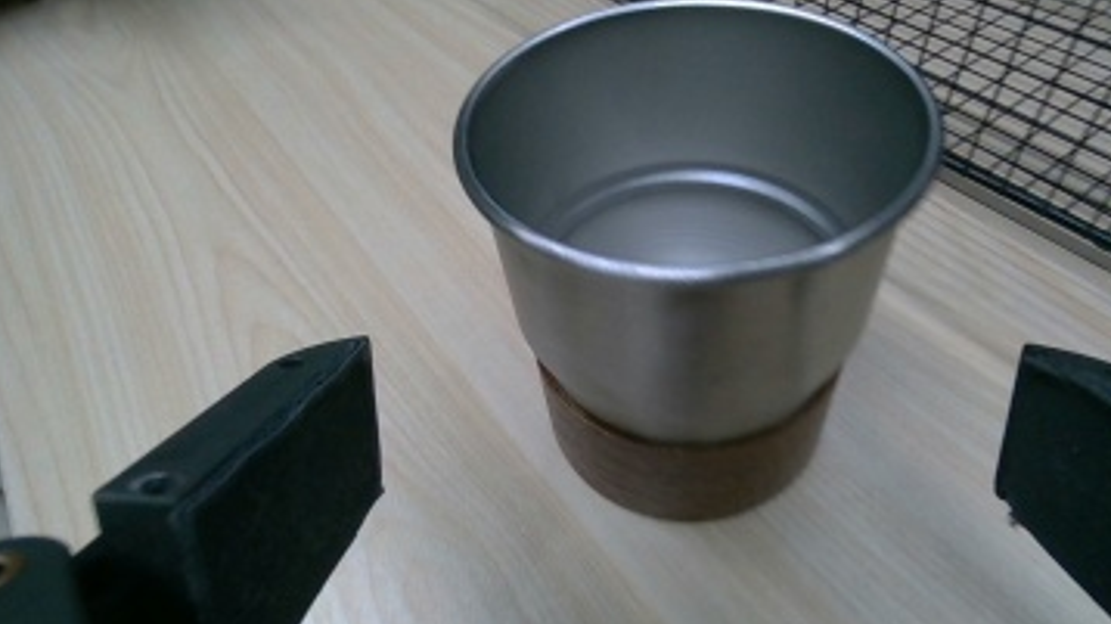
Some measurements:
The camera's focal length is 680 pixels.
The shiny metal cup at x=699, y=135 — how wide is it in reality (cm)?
7.5 centimetres
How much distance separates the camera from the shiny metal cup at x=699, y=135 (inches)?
6.0 inches
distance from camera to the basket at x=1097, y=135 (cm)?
23.1 centimetres
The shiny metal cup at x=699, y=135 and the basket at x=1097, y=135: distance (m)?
0.167 metres
